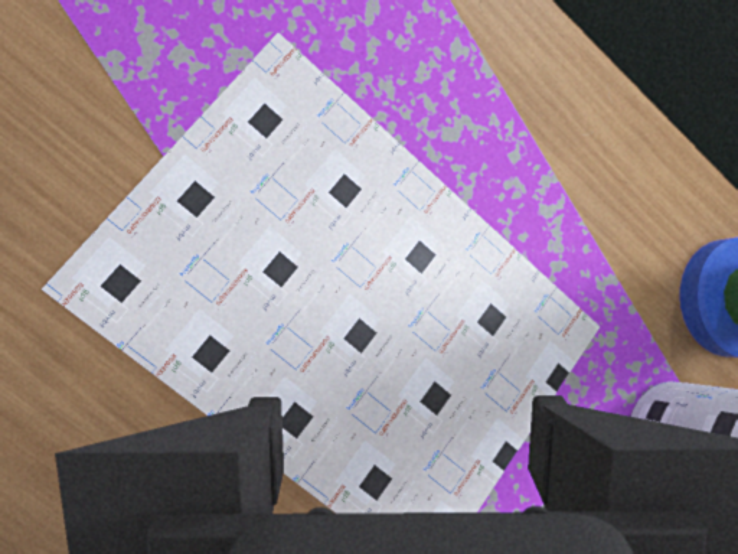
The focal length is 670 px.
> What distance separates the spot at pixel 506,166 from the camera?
approx. 46.1 cm
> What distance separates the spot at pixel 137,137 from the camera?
approx. 39.3 cm
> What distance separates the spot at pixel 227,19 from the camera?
approx. 41.2 cm
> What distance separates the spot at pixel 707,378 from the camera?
approx. 50.0 cm
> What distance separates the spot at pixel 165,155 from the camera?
approx. 39.6 cm
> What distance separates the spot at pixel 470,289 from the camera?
approx. 44.8 cm
